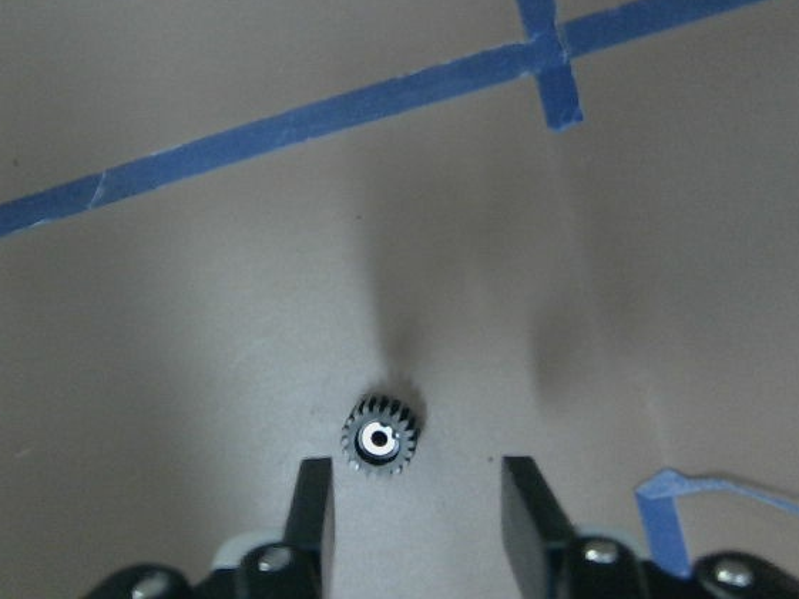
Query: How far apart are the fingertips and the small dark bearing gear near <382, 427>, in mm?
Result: 34 mm
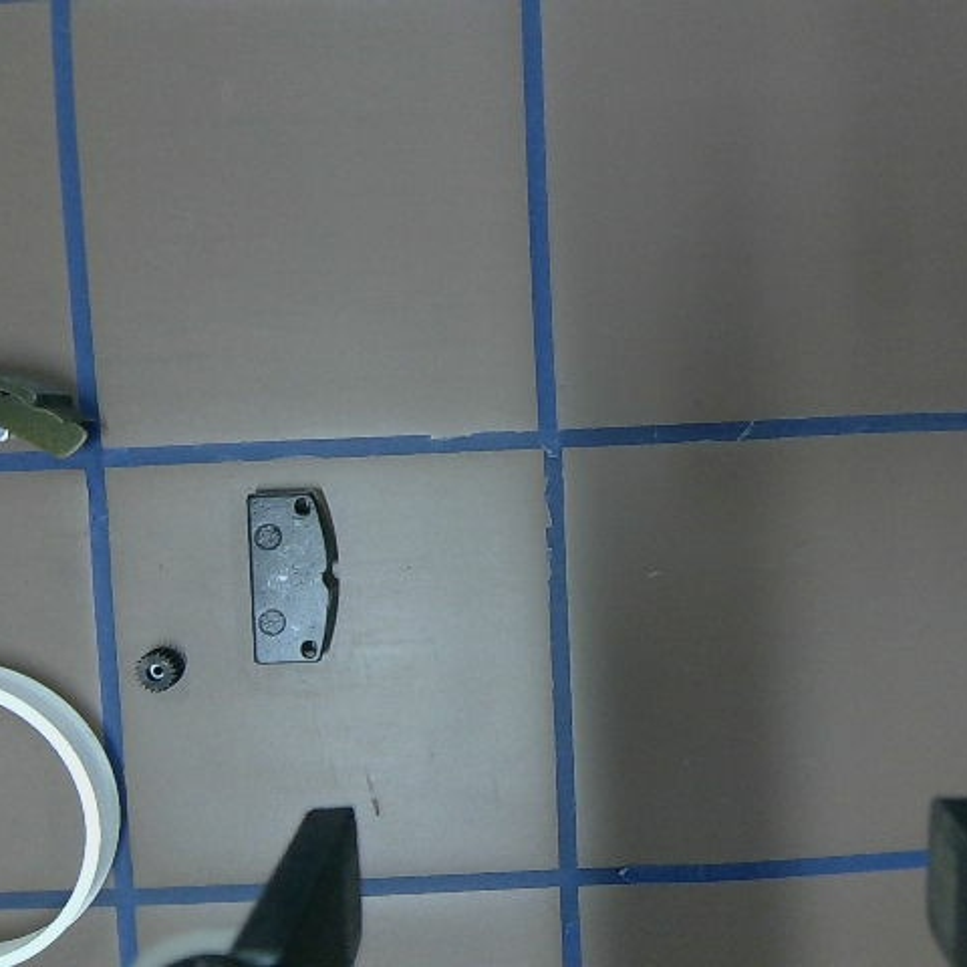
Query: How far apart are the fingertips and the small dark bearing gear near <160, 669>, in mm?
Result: 404 mm
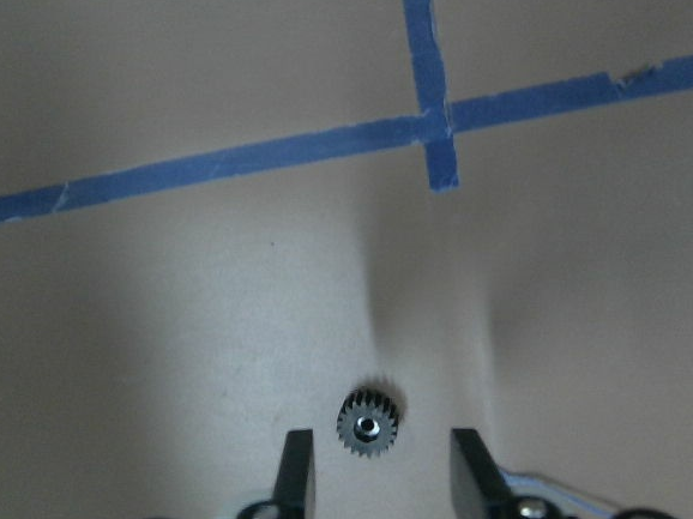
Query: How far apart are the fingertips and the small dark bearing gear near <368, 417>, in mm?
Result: 37 mm
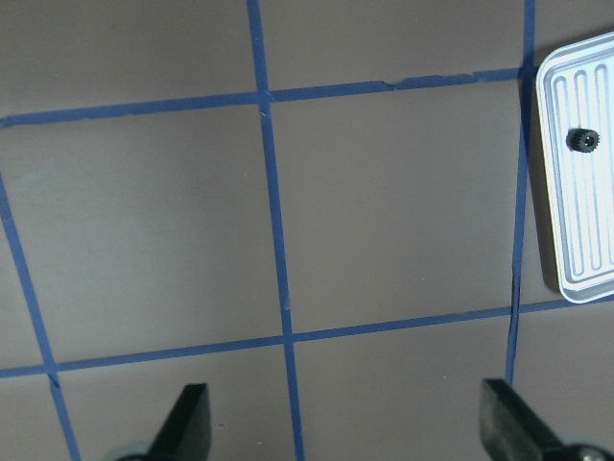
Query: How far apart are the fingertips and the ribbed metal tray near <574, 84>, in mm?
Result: 391 mm
